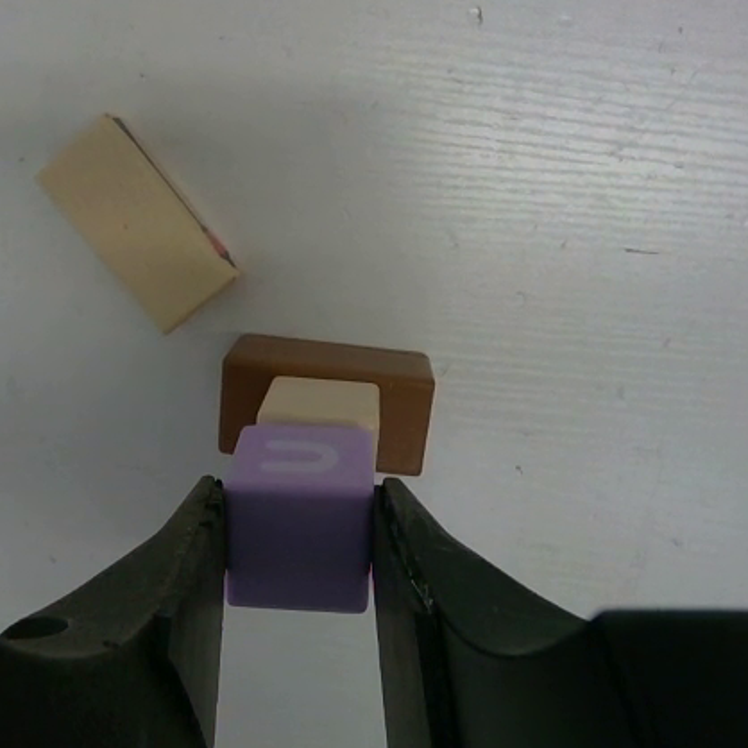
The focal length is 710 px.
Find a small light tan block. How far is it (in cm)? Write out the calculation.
Location: (104, 183)
Edge pixels: (73, 144), (201, 303)
Size in the image = sqrt((201 - 73)^2 + (303 - 144)^2) = 204 px
Real size: about 5.7 cm
Depth = focal length * real size / size in the image = 710 * 5.7 / 204 = 19.8 cm
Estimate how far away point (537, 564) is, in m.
0.24
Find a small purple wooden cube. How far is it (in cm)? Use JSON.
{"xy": [297, 484], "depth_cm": 13.1}
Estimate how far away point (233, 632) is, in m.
0.26
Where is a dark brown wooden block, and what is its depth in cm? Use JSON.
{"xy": [258, 358], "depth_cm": 19.9}
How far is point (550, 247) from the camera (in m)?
0.21
